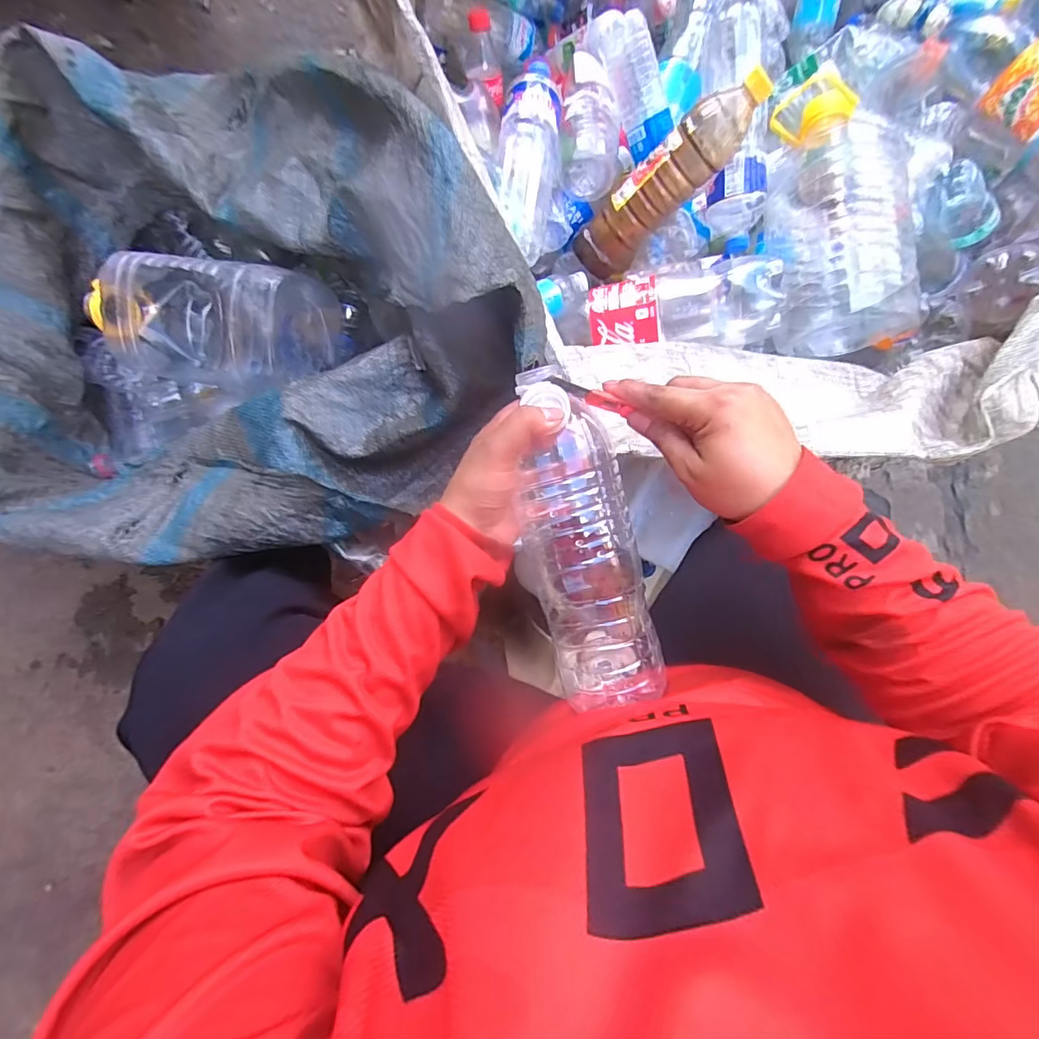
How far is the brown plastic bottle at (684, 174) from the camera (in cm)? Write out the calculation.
Edges: (765, 73), (584, 269)
Physical size ≈ 34.0 cm
Apparent size = √((765 − 584)² + (269 − 73)²) = 267 px
Focal length ≈ 490 px
Depth = focal length × physical size / apparent size = 490 × 34.0 / 267 = 62.4 cm
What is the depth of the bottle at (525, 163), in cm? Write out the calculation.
Edges: (530, 63), (530, 266)
Physical size ≈ 25.3 cm
Apparent size = 266 − 63 = 203 px
Depth = focal length × physical size / apparent size = 490 × 25.3 / 203 = 61.1 cm
